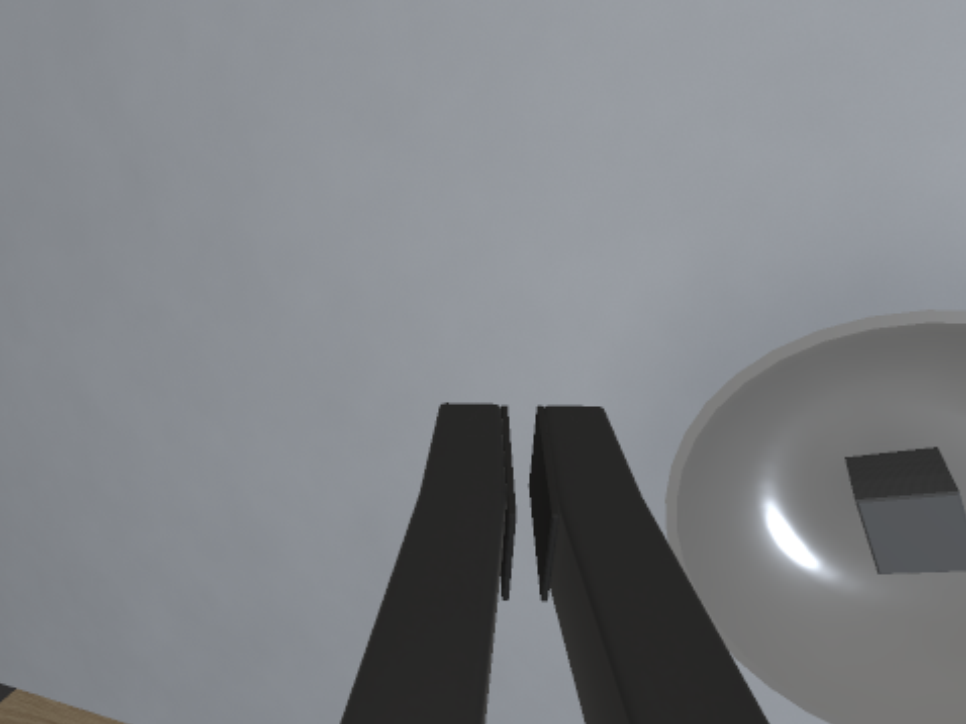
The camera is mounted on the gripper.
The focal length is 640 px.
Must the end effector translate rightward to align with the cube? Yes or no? Yes.
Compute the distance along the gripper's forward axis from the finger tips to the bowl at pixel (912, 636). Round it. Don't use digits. Three centimetres.
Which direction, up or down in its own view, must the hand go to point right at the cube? Down.
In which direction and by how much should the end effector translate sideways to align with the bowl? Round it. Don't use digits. Right by twelve centimetres.
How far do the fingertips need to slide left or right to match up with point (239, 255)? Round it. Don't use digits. Left by ten centimetres.
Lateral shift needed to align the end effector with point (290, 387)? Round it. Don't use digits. Left by eight centimetres.
